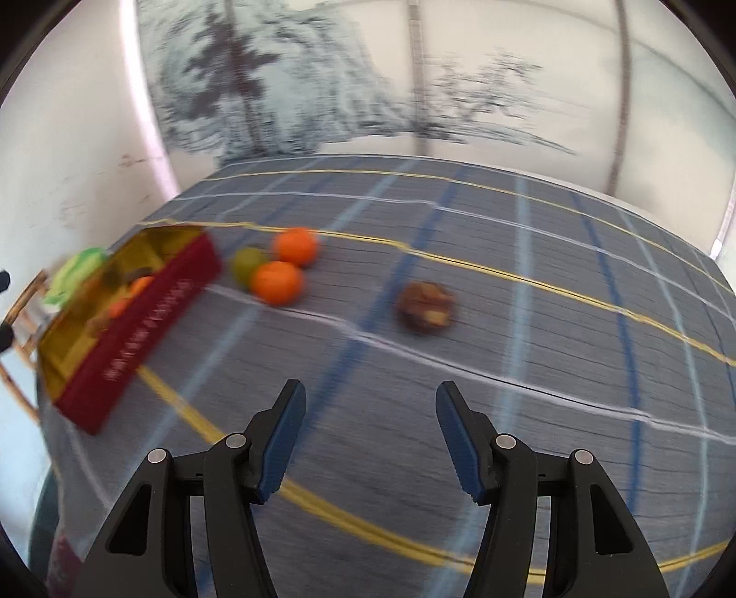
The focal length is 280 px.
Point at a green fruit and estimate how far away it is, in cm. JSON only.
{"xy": [246, 260], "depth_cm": 22.8}
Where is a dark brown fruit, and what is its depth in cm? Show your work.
Position in the image: (425, 306)
Edge pixels: (397, 300), (453, 314)
Size in the image = √((453 − 397)² + (314 − 300)²) = 58 px
Physical size ≈ 3.9 cm
Distance = focal length × physical size / size in the image = 280 × 3.9 / 58 = 18.8 cm
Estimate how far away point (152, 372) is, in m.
0.186
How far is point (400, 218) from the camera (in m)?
0.316
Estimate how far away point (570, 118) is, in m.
0.402
